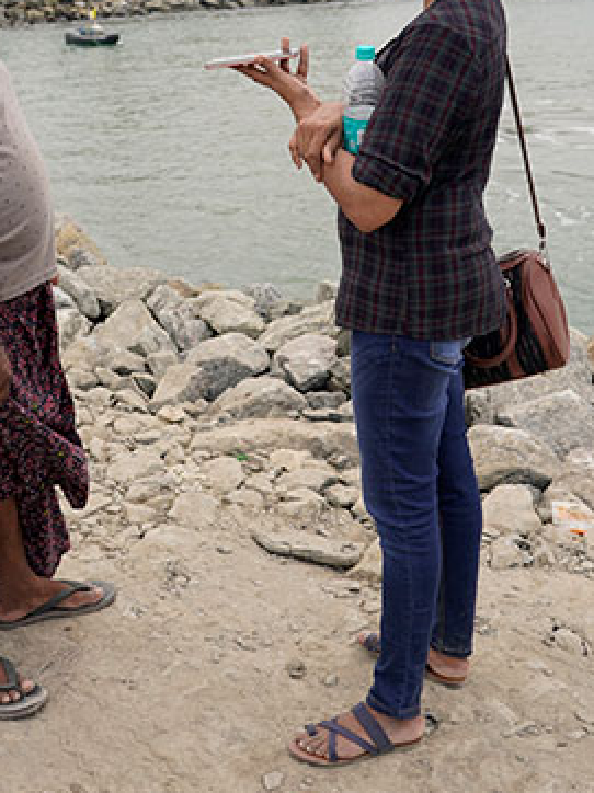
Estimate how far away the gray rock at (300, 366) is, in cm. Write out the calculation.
Endpoints: (270, 361), (338, 361)
Physical size ≈ 29.7 cm
Size in the image = 338 - 270 = 68 px
Focal length ≈ 1040 px
Distance from the camera = focal length × physical size / size in the image = 1040 × 29.7 / 68 = 454.2 cm
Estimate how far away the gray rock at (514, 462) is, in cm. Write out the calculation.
Endpoints: (472, 460), (560, 461)
Physical size ≈ 31.3 cm
Size in the image = √((560 - 472)² + (461 - 460)²) = 88 px
Distance from the camera = focal length × physical size / size in the image = 1040 × 31.3 / 88 = 369.9 cm
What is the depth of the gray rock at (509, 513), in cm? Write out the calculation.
Endpoints: (483, 522), (543, 522)
Physical size ≈ 18.9 cm
Size in the image = 543 - 483 = 60 px
Distance from the camera = focal length × physical size / size in the image = 1040 × 18.9 / 60 = 327.6 cm
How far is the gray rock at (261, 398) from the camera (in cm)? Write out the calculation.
Endpoints: (214, 404), (305, 398)
Physical size ≈ 36.9 cm
Size in the image = √((305 - 214)² + (404 - 398)²) = 91 px
Distance from the camera = focal length × physical size / size in the image = 1040 × 36.9 / 91 = 421.7 cm
